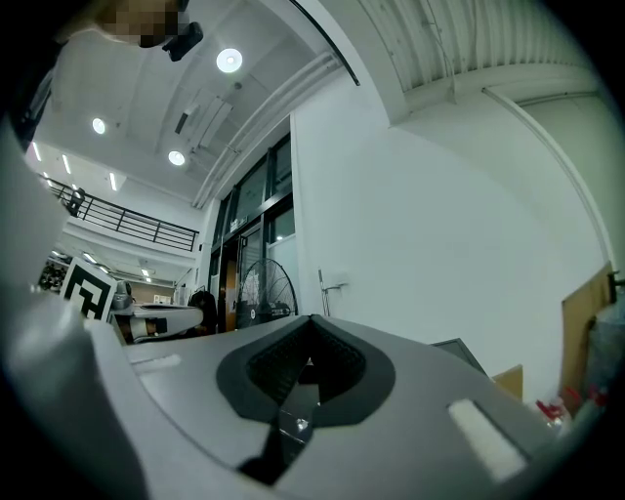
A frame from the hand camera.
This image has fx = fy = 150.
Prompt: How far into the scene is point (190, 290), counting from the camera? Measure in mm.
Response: It's about 3578 millimetres away.

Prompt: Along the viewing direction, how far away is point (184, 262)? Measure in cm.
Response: Somewhere near 371.6 centimetres.

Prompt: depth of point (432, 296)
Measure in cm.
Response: 63.7 centimetres or so.

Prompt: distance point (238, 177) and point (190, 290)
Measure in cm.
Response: I get 364.5 centimetres.

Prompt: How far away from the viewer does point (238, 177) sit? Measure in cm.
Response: That's 375.3 centimetres.

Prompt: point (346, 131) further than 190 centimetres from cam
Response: No.

